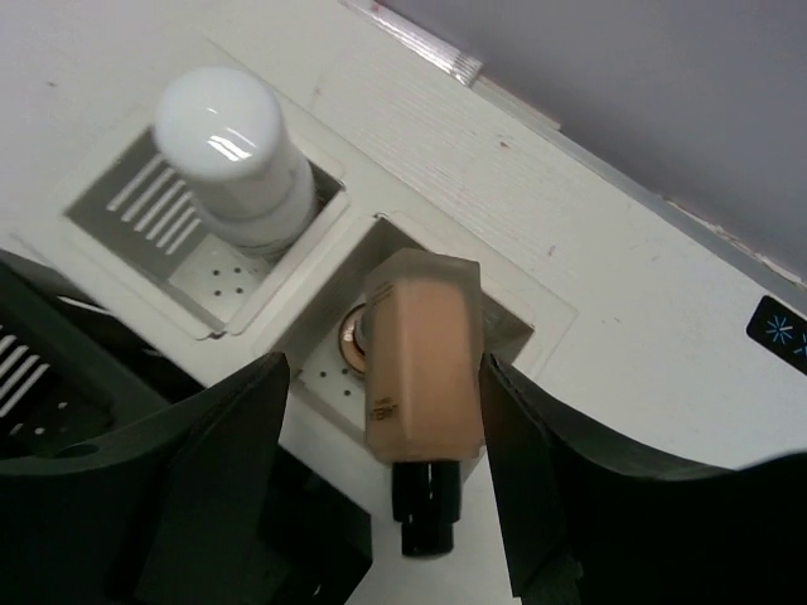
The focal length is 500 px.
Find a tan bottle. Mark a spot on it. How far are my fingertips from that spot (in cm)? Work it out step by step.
Where the fingertips would meet: at (382, 365), depth ≈ 14.9 cm
Tan bottle: at (423, 366), depth ≈ 15.9 cm
Ahead = object depth − fingertip depth = 15.9 − 14.9 = 1.0 cm
Right of the fingertips ≈ 1.2 cm
Down from the fingertips ≈ 0.1 cm
Straight-line distance = √(ahead² + right² + down²) = √(1.0² + 1.2² + 0.1²) = 1.6 cm
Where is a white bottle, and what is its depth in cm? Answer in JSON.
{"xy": [241, 151], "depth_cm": 13.4}
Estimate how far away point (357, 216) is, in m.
0.190
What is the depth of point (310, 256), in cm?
18.5
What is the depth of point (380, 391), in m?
0.167
